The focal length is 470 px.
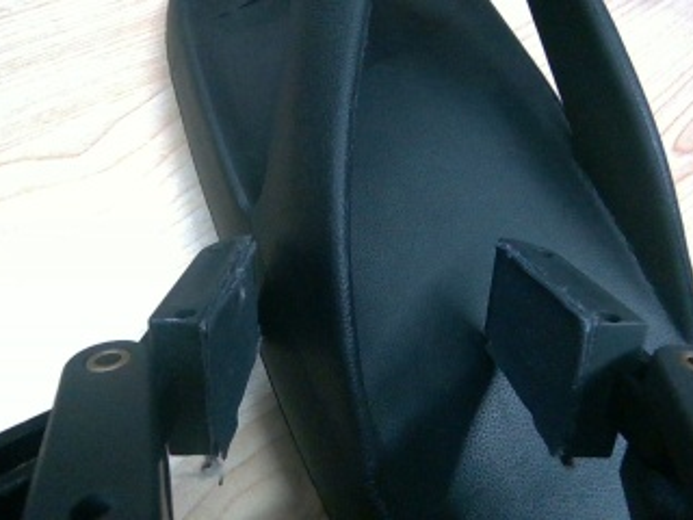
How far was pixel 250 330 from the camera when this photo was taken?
0.289ft

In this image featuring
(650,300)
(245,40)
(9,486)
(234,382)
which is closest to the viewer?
(9,486)

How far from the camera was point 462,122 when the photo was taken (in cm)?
13.7

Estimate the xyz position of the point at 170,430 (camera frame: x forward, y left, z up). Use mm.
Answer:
(72, 27, -26)

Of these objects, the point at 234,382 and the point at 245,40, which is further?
the point at 245,40

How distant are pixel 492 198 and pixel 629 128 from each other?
0.040 meters

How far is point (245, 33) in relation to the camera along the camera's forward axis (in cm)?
14.7

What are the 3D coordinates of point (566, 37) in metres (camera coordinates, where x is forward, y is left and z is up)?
(0.133, -0.062, 0.062)

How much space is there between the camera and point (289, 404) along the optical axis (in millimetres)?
89

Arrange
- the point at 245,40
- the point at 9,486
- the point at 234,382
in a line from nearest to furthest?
1. the point at 9,486
2. the point at 234,382
3. the point at 245,40

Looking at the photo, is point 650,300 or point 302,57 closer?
point 302,57

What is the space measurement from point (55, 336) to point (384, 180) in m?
0.096

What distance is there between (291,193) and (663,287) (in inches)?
3.64

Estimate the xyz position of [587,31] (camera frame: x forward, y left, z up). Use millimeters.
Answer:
(127, -64, 61)

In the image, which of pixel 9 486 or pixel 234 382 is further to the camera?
pixel 234 382

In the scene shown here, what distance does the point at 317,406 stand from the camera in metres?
0.094

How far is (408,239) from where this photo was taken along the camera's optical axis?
0.366ft

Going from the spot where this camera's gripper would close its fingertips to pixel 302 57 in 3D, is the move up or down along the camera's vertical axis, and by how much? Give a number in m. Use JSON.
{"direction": "up", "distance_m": 0.045}

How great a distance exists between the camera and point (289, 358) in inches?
3.41

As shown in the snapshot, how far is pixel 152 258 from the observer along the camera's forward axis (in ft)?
0.440

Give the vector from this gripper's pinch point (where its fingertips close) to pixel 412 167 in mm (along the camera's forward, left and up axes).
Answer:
(12, -12, 32)

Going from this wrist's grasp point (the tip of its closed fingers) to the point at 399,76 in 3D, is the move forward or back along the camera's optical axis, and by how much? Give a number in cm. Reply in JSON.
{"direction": "forward", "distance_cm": 3.4}

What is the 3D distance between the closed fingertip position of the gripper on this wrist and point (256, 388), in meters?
0.039

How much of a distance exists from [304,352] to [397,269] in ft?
0.110

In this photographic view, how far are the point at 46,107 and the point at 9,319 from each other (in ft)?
0.254

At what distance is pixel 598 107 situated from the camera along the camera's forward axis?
0.129 m

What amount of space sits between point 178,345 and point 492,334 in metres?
0.063
